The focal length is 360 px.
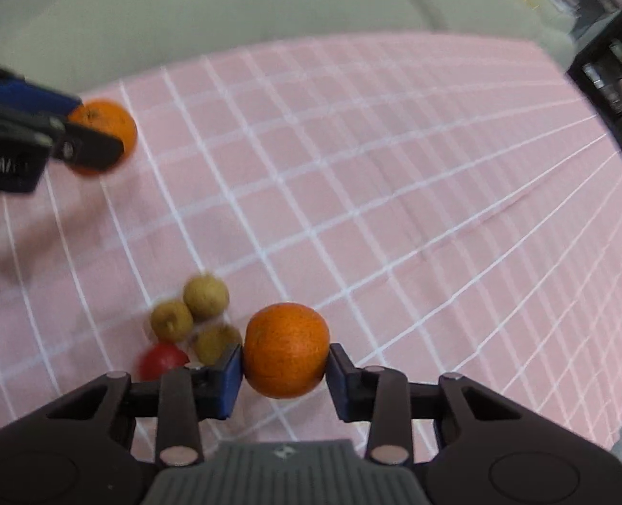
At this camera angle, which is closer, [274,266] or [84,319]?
[84,319]

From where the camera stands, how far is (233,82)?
0.272 metres

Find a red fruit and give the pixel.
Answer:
(161, 361)

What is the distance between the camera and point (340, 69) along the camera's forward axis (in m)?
0.317

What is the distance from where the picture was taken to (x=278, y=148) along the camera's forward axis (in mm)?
259

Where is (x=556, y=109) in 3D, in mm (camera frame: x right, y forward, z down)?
(417, 469, -244)

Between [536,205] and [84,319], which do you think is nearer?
[84,319]

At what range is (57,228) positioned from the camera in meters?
0.190

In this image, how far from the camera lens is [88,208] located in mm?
201

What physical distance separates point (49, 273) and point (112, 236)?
0.159ft

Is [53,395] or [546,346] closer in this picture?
[53,395]

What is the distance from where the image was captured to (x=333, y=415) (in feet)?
0.663

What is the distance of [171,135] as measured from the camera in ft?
0.780

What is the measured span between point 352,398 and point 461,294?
19.6 cm

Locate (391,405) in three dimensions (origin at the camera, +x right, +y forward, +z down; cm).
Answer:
(1.9, 7.7, 3.5)

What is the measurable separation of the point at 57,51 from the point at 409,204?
1.185 feet

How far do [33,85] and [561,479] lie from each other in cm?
22.0

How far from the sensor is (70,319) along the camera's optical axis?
174mm
